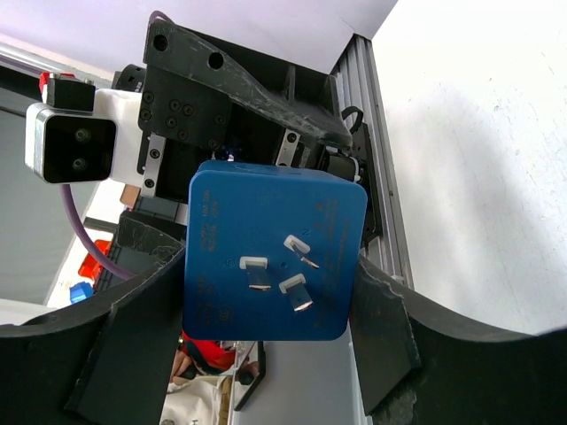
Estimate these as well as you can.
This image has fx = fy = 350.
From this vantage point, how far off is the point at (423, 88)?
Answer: Somewhere near 41.3 centimetres.
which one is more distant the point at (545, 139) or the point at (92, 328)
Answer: The point at (545, 139) is the more distant one.
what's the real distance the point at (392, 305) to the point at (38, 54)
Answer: 84.7 centimetres or so.
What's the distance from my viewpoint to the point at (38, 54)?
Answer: Maybe 67.2 centimetres.
